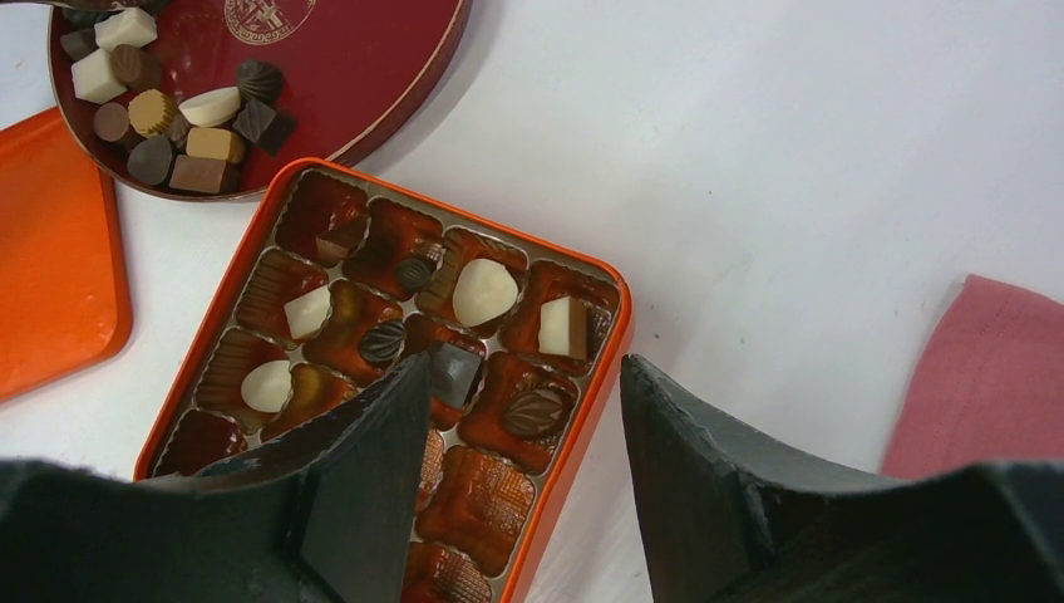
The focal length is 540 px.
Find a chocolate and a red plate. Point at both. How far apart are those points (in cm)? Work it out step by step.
Chocolate: at (264, 126), depth ~ 31.6 cm
Red plate: at (360, 50), depth ~ 33.0 cm
Offset across the image ~ 7.3 cm
Depth offset = 33.0 - 31.6 = 1.4 cm
Distance = sqrt(offset across the image**2 + depth offset**2) = sqrt(7.3**2 + 1.4**2) = 7.4 cm
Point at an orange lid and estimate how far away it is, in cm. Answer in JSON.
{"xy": [64, 298], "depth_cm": 34.6}
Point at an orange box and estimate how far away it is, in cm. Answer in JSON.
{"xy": [319, 197], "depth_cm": 27.4}
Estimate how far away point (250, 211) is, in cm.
33.0
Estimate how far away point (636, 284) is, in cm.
27.2
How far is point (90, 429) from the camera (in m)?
0.33
